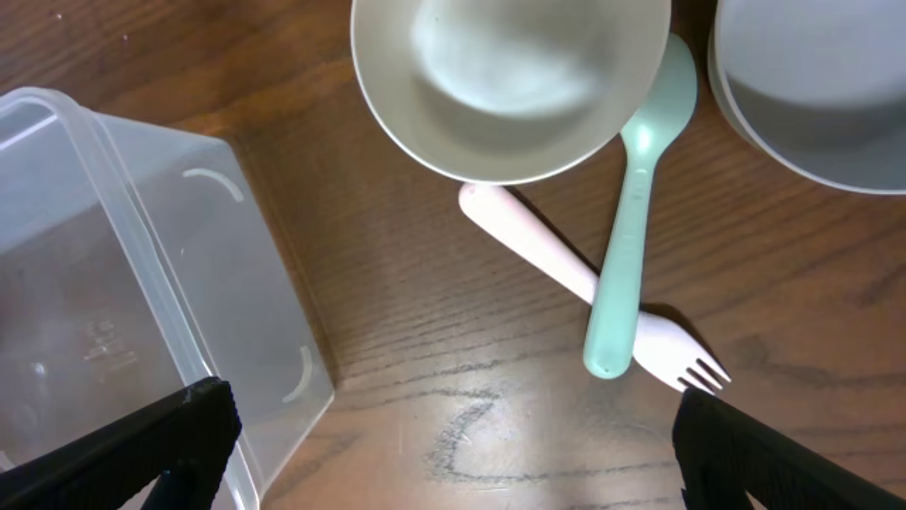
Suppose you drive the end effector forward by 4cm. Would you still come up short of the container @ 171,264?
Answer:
yep
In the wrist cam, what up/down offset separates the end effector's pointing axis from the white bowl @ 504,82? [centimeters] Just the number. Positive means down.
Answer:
-5.4
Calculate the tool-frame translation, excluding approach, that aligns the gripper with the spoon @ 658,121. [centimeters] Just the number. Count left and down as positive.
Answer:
(-9.2, -4.0)
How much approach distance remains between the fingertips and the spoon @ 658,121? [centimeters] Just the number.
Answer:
13.6
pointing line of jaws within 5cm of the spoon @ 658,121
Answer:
nope
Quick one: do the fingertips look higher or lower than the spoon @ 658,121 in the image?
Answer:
lower
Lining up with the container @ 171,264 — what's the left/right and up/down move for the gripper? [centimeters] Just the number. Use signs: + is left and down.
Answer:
(9.8, -0.1)
